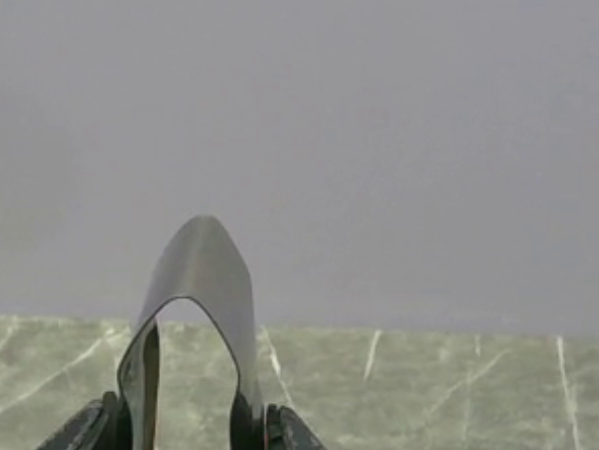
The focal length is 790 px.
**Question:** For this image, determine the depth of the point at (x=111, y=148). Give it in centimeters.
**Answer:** about 54.8cm

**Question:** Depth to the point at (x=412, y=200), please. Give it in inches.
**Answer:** about 23.2in

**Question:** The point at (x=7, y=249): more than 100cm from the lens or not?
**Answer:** nope

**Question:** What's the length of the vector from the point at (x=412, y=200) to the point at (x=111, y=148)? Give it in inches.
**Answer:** about 8.6in

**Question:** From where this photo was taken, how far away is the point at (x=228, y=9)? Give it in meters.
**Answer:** about 0.516m

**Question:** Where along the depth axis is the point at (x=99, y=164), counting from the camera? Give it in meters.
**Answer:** about 0.553m

